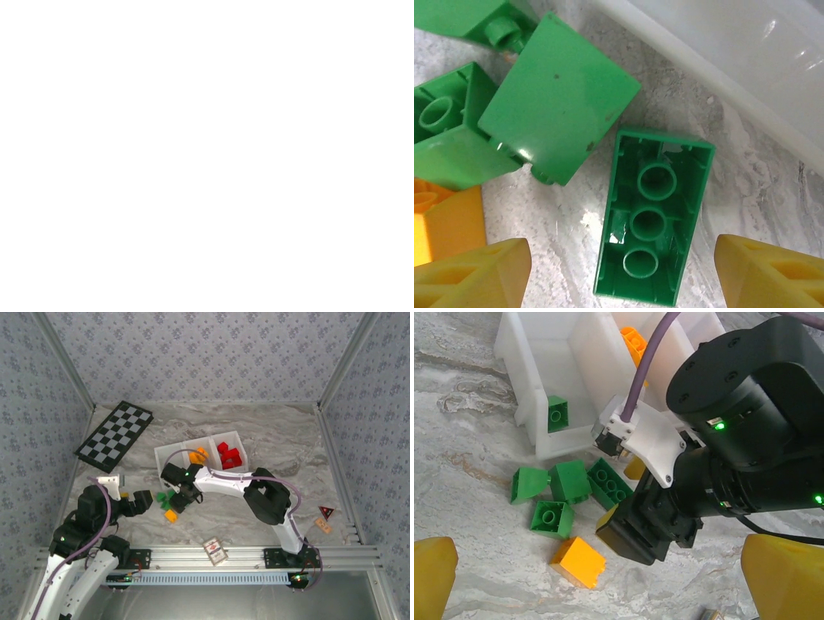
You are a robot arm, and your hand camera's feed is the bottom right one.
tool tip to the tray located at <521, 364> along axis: 21.8 cm
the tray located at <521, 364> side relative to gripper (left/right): left
